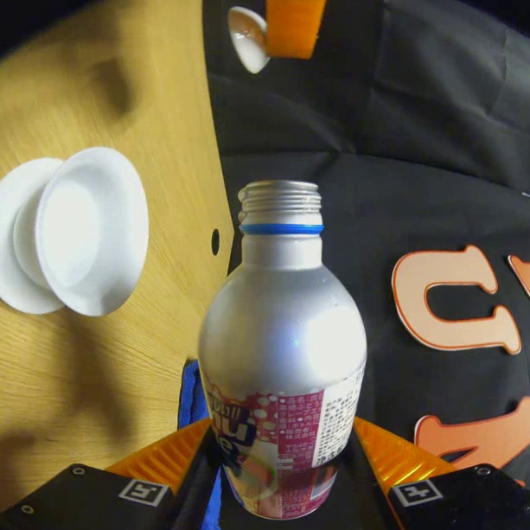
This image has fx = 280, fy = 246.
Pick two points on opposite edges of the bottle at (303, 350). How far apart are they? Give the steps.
Real size ~ 5.7 cm
Opposite edges: (199, 350), (366, 350)
Size in pixels = 366 - 199 = 167 px
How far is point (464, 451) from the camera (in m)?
0.353
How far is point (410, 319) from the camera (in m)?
0.515
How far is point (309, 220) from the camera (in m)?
0.087
